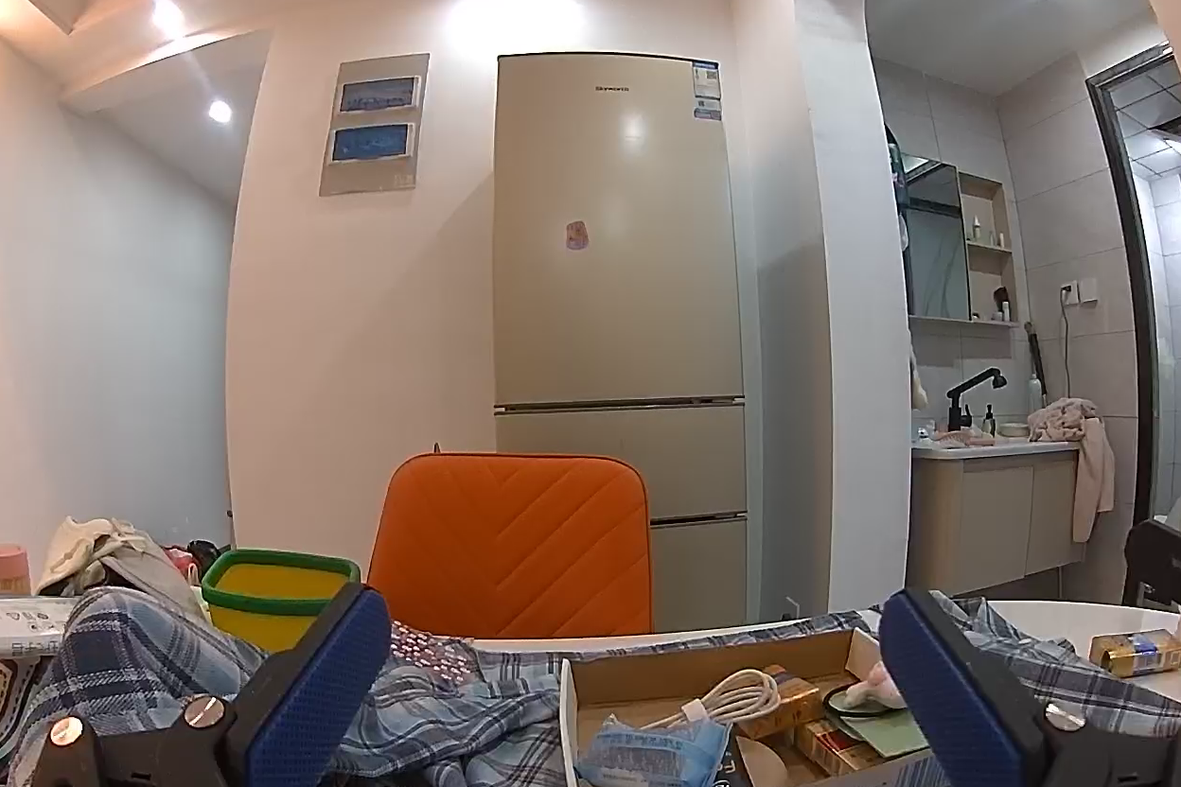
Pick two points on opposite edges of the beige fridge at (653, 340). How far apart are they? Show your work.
Real span ≈ 51.4 cm
Edge pixels: (495, 344), (739, 338)
Apparent span = sqrt((739 - 495)^2 + (344 - 338)^2) = 244 px
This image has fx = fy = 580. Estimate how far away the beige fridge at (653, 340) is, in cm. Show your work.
Distance from the camera = focal length * real span / apparent span = 580 * 51.4 / 244 = 122.2 cm
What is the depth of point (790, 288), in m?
1.56
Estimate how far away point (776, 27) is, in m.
1.44
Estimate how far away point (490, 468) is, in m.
0.68
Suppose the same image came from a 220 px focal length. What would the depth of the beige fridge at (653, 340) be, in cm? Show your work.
Distance from the camera = focal length * real span / apparent span = 220 * 51.4 / 244 = 46.3 cm
